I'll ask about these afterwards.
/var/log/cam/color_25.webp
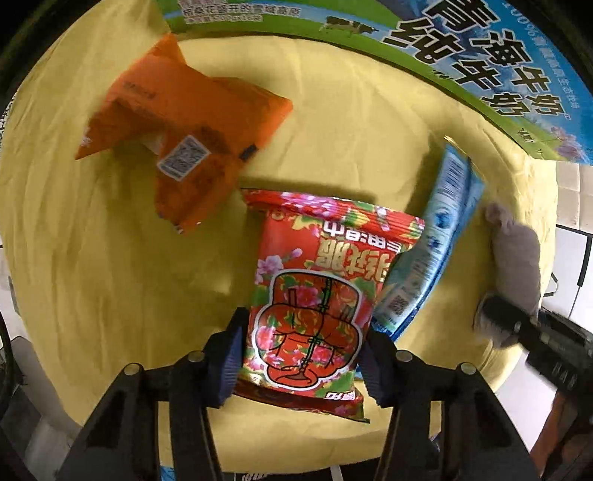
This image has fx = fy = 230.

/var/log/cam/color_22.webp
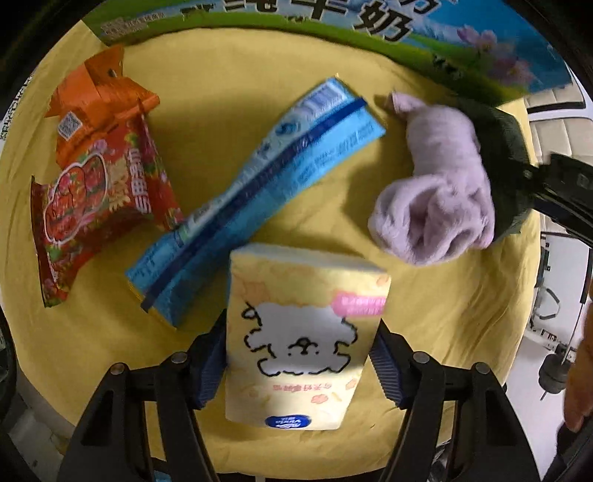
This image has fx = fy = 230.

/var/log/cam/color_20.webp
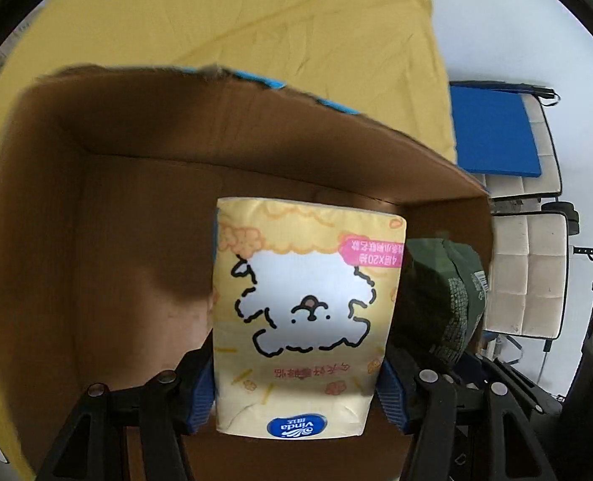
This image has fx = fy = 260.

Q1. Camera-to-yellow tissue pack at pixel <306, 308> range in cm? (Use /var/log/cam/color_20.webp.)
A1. Roughly 8 centimetres from the viewpoint.

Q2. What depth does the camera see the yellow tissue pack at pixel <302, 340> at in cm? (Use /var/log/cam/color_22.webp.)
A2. The depth is 9 centimetres.

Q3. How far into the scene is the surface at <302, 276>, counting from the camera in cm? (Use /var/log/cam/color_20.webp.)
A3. 8 centimetres from the camera.

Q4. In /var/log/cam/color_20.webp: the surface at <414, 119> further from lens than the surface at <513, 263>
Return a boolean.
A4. false

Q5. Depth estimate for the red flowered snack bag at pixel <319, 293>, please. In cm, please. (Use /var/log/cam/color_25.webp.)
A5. It's roughly 9 centimetres from the lens.

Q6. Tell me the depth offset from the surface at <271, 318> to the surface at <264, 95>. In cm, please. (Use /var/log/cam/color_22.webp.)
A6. About 3 centimetres.

